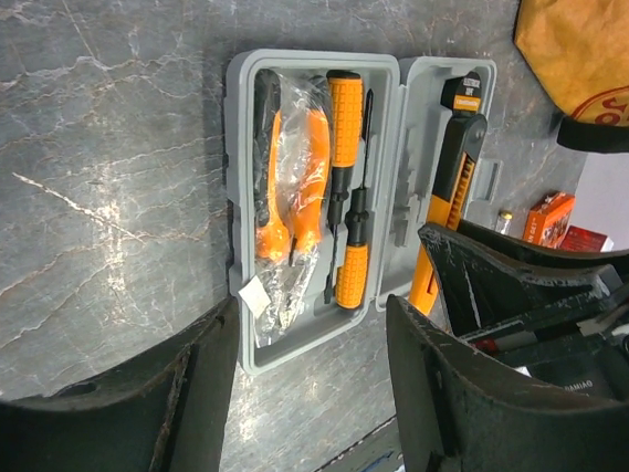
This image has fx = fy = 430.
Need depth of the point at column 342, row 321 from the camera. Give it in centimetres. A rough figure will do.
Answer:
34 cm
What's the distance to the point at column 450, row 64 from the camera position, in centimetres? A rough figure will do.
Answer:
31 cm
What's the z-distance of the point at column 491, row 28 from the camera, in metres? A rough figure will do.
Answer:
0.37 m
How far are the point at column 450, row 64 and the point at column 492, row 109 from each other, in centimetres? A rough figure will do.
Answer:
13 cm
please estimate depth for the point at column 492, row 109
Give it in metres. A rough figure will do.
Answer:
0.42 m
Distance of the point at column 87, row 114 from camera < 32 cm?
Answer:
Yes
